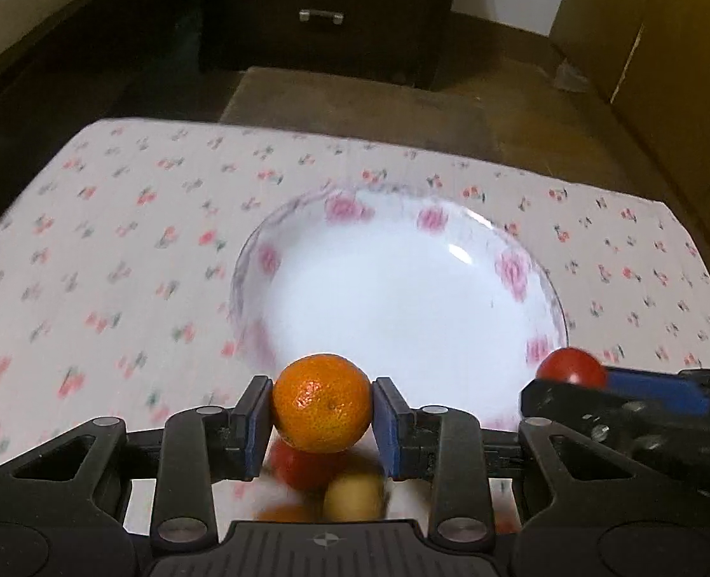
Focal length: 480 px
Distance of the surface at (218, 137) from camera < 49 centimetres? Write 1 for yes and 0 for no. 1
